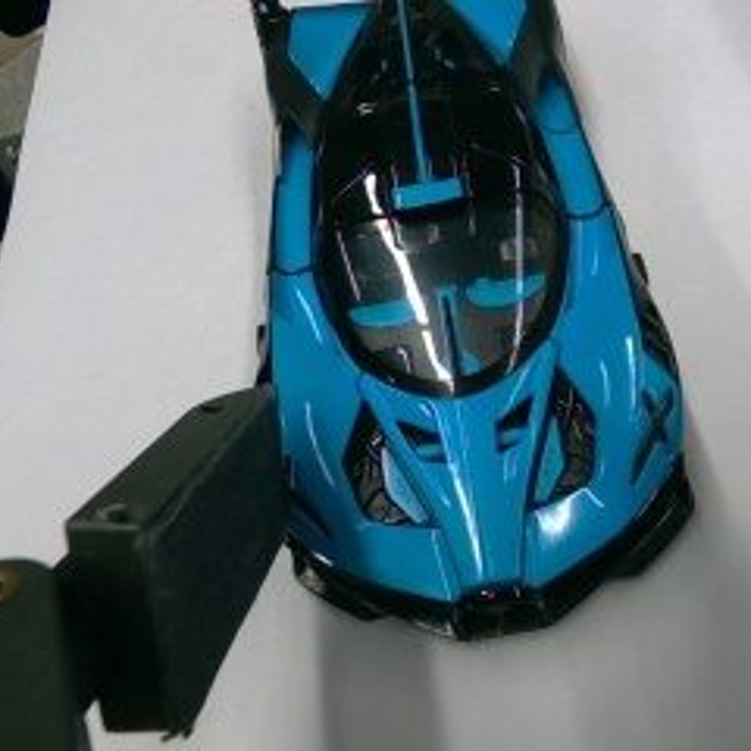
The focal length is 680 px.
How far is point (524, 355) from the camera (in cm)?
10.9
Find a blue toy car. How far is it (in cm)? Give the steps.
Pixel: (474, 367)
Edges: (269, 328), (645, 293)
Size in pixels = sqrt((645 - 269)**2 + (328 - 293)**2) = 378 px
Actual size ~ 5.8 cm
Depth = focal length * actual size / size in pixels = 680 * 5.8 / 378 = 10.4 cm
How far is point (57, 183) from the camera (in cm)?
18.2
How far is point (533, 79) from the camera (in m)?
0.123
